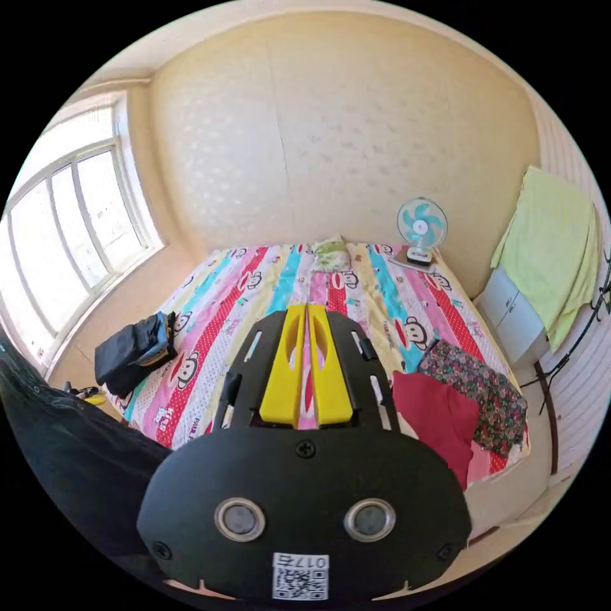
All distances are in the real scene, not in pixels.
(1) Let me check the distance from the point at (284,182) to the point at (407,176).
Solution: Roughly 1022mm in a straight line.
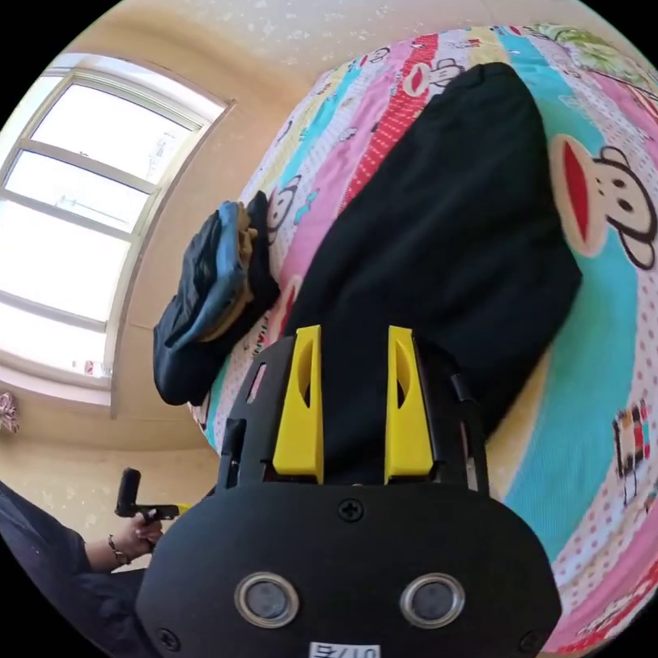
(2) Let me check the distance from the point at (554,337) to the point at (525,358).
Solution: Roughly 41mm in a straight line.
